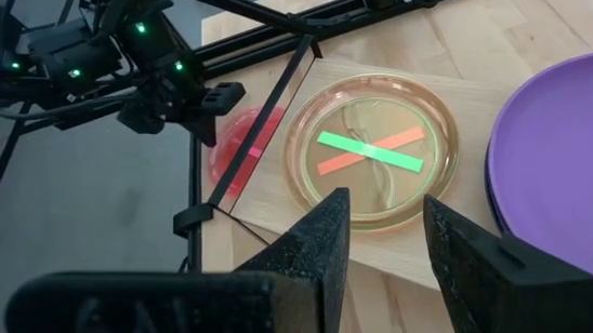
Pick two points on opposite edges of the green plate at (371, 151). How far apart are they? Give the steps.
Actual size ≈ 15.3 cm
Opposite edges: (295, 118), (448, 181)
Apparent size = √((448 − 295)² + (181 − 118)²) = 165 px
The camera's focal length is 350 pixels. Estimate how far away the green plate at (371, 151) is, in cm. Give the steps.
Distance = focal length × actual size / apparent size = 350 × 15.3 / 165 = 32.5 cm
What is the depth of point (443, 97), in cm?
32.9
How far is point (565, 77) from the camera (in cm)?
26.4
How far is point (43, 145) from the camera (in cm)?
191.5
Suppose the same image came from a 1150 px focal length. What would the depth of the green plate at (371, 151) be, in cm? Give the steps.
Distance = focal length × actual size / apparent size = 1150 × 15.3 / 165 = 106.6 cm
